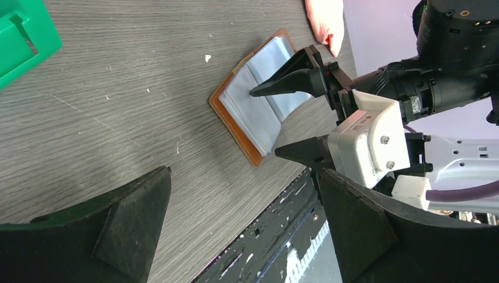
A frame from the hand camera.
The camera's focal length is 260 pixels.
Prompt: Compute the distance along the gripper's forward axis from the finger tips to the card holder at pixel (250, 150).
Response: 10.6 cm

